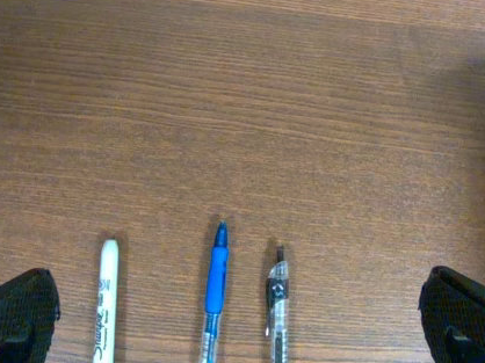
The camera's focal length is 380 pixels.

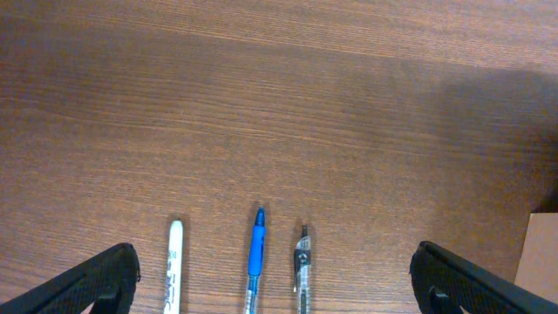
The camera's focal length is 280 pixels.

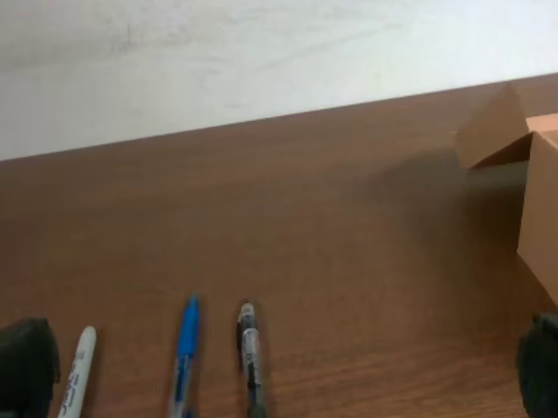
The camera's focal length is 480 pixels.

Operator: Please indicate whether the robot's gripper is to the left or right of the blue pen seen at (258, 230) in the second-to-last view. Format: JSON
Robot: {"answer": "right"}
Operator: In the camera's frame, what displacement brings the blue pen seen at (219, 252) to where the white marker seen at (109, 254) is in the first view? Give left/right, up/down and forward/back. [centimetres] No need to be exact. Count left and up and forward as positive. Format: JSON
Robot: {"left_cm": 7, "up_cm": 0, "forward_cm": 0}
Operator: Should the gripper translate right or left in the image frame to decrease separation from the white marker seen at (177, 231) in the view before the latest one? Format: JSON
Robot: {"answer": "left"}
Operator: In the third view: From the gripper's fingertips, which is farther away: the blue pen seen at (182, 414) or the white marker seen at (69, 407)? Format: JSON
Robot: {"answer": "white marker"}
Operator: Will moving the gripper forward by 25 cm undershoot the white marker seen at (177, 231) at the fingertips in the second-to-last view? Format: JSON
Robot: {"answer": false}
